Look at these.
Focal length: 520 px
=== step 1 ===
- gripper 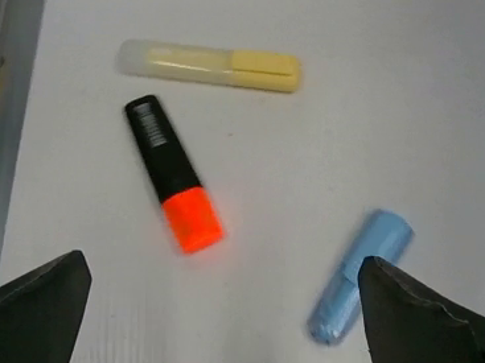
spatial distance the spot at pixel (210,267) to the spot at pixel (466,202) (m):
0.16
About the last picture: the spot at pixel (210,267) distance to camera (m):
0.30
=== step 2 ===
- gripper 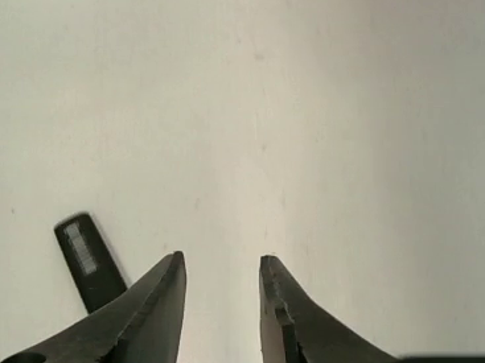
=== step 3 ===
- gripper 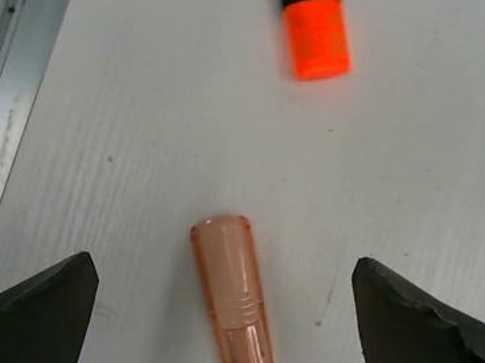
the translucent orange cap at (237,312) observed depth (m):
0.22
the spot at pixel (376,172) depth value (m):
0.24
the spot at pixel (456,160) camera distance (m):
0.24
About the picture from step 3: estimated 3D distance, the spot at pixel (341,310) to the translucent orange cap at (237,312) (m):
0.05
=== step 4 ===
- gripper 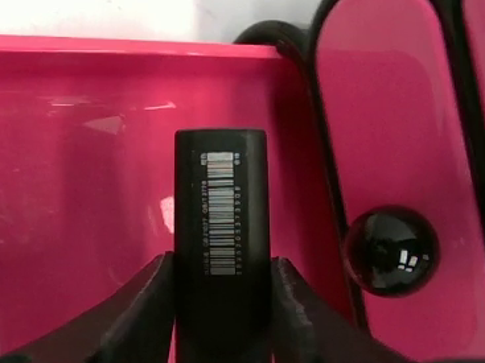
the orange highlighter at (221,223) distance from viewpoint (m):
0.13
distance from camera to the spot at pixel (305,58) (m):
0.20
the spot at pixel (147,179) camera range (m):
0.21
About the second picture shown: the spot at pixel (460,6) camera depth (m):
0.37
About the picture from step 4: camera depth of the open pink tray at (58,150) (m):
0.19
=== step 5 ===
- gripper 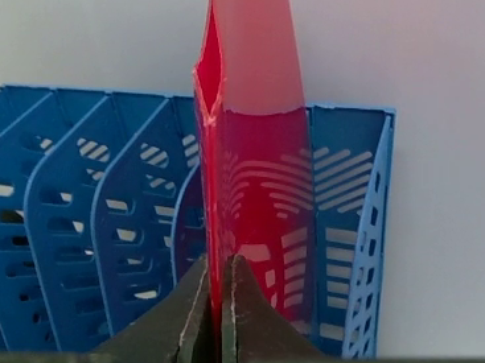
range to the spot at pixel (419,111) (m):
0.34
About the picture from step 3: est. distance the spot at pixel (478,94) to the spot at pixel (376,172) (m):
0.06
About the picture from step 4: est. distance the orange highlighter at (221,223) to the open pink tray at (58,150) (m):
0.09
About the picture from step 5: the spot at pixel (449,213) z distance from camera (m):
0.37
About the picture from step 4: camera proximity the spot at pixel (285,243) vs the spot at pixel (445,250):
spot at pixel (445,250)
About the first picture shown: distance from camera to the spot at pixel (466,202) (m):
0.31
